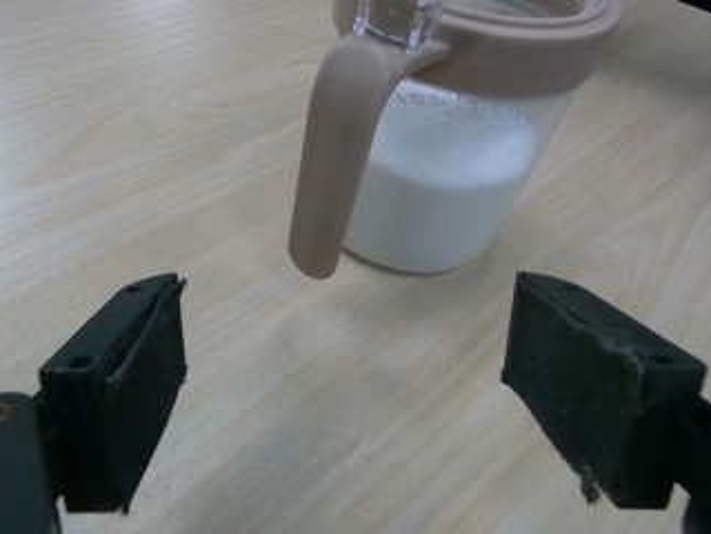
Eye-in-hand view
depth of the jar at [458, 167] - 5.9 inches
depth of pixel [147, 99] - 9.2 inches
depth of pixel [223, 359] - 5.9 inches
depth of pixel [196, 87] - 9.7 inches
depth of pixel [34, 210] - 6.9 inches
depth of pixel [603, 210] - 9.2 inches
farther item, pixel [14, 372] vs pixel [107, 47] - pixel [107, 47]
dist pixel [603, 210] to the jar at [458, 167] - 4.6 inches
